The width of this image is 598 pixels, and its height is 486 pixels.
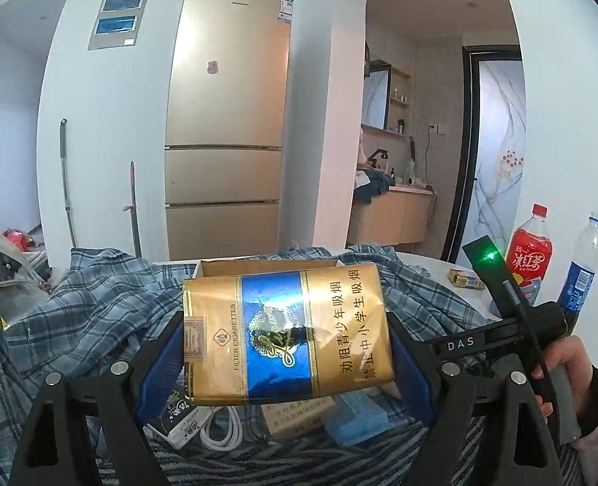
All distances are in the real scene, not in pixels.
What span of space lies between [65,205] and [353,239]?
1889 mm

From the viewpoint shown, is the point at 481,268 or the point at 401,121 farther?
the point at 401,121

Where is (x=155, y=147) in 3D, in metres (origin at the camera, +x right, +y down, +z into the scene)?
(-0.839, -0.567, 1.305)

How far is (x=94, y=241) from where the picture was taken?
1.290 metres

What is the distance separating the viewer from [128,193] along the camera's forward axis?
1314 mm

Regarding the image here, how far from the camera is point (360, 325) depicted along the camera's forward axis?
0.323ft

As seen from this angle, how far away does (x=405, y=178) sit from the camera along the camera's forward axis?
210.5cm

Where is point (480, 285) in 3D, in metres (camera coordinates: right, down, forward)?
(0.408, 0.093, 0.478)

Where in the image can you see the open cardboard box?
(268, 267)

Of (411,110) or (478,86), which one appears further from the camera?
(411,110)

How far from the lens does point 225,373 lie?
0.291 ft

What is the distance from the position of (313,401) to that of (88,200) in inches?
66.48

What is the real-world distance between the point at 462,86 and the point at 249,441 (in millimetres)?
2451

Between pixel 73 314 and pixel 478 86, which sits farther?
pixel 478 86

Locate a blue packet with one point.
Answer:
[353,416]

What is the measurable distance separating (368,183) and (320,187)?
322 millimetres

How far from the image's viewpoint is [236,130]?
1.026m

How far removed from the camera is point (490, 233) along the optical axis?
163.4 centimetres

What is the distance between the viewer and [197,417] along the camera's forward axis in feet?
0.507
